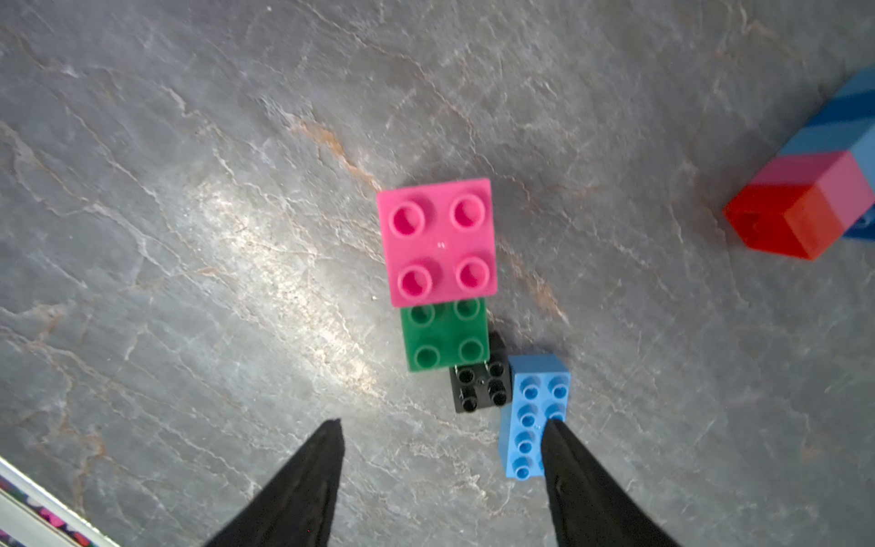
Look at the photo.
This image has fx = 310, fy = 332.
(1) In standard image coordinates, where y grows downward, which of the pink square studded plastic brick at (435, 219) or the green brick at (445, 329) has the smaller y value?
Solution: the pink square studded plastic brick
(2) To touch the pink square studded plastic brick at (435, 219), would the camera have to travel farther than the light blue brick at (542, 377) is from it?
Solution: no
(3) If the image is read out row by row starting from the top, is the pink square studded plastic brick at (435, 219) reached before the green brick at (445, 329)?
Solution: yes
